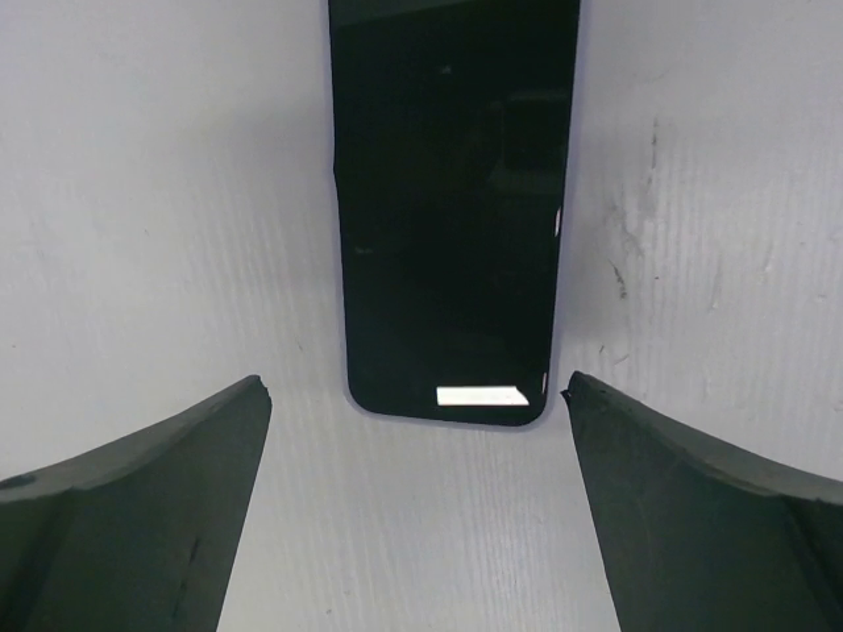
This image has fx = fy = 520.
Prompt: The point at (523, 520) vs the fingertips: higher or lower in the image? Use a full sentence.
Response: The point at (523, 520) is lower in the image.

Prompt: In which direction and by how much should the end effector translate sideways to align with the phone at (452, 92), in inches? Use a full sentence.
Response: The side-to-side move that centers the gripper on the phone is 0.4 in to the right.

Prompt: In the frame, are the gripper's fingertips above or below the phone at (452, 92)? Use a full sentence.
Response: In the frame, the gripper's fingertips are below the phone at (452, 92).

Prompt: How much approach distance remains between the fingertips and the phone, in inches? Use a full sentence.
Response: Measured along the approach axis, the fingertips are short of the phone by 2.6 in.

